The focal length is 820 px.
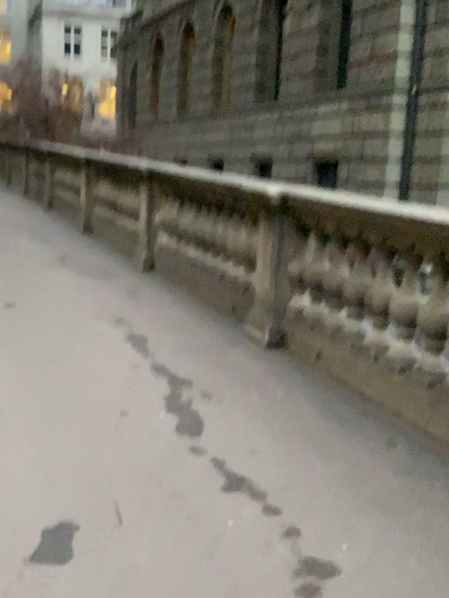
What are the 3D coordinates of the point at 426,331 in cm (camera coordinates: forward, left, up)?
(421, -101, -16)

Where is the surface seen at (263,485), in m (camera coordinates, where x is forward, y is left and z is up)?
(3.48, -0.17, -0.79)

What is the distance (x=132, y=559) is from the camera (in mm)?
2881

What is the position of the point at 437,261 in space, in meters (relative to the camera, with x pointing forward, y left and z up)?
(4.18, -1.06, 0.18)

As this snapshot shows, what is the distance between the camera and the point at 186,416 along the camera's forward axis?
4157mm

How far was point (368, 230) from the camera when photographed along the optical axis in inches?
190

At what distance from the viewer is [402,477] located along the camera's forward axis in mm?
3593

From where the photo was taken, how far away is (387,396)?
4.36 meters

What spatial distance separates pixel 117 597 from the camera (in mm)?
2634

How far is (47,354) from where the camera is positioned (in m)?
4.82

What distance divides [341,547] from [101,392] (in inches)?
69.8

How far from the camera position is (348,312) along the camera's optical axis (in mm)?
4855

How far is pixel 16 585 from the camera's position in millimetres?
2658
